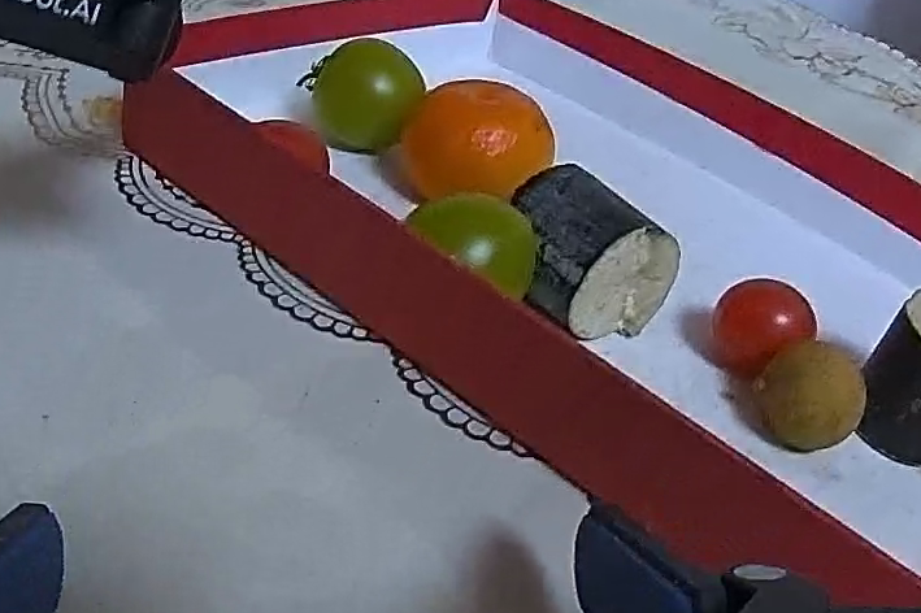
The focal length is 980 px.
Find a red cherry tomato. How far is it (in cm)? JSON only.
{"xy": [764, 326], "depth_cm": 22.9}
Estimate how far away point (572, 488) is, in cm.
19.7
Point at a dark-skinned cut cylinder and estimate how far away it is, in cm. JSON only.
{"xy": [599, 255], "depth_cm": 22.1}
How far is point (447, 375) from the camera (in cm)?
21.4
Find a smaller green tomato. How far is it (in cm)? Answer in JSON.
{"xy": [476, 242], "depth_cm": 21.7}
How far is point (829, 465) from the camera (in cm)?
21.5
